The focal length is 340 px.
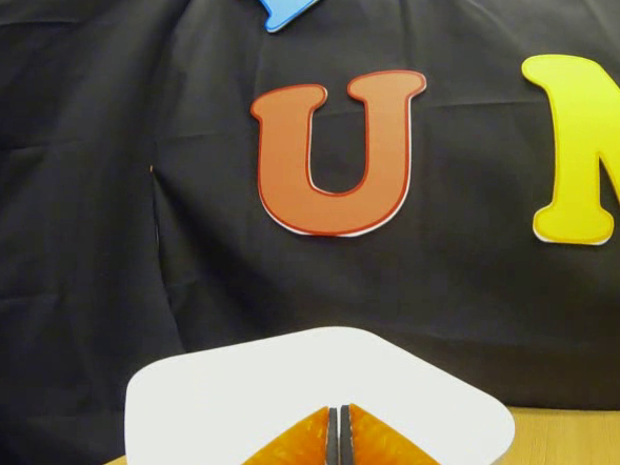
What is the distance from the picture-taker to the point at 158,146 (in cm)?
67.5

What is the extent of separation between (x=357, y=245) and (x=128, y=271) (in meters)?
0.495

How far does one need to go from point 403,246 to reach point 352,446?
403 mm

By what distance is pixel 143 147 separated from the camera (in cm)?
66.3

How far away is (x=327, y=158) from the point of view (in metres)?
0.528

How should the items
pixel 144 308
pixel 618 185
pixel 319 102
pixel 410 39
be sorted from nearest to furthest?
pixel 618 185 < pixel 410 39 < pixel 319 102 < pixel 144 308

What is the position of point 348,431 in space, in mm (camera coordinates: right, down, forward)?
(13, 86, 107)

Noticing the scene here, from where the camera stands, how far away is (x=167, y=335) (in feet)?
2.319

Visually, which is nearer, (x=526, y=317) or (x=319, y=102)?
(x=526, y=317)

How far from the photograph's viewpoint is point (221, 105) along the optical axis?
0.631m

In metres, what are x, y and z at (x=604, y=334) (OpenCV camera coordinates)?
(0.408, 0.147, 0.314)

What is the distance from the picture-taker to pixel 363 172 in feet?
1.634

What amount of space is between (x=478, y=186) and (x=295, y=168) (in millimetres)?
296

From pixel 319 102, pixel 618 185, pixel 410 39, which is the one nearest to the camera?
pixel 618 185

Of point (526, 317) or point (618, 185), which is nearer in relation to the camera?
point (618, 185)

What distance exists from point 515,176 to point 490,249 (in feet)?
0.392

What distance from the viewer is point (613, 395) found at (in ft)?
0.973

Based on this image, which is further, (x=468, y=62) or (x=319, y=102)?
(x=319, y=102)

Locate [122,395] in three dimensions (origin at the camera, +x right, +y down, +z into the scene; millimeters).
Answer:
(-465, 417, 628)

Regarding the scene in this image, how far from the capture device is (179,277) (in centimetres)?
70.6

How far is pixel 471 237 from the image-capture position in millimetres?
419

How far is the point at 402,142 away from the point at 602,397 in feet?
1.820

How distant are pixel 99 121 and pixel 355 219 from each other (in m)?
0.591
